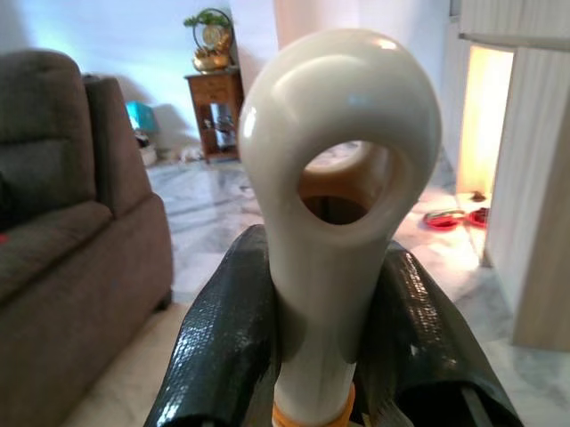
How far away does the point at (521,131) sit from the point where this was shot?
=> approximately 38.8 inches
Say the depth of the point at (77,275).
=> approximately 34.6 inches
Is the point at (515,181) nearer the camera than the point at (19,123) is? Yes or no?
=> no
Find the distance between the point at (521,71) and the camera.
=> approximately 39.8 inches
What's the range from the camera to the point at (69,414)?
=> approximately 38.9 inches
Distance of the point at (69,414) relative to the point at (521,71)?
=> approximately 61.9 inches
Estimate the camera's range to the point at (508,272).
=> approximately 40.7 inches
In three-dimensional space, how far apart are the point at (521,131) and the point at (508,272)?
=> approximately 15.7 inches
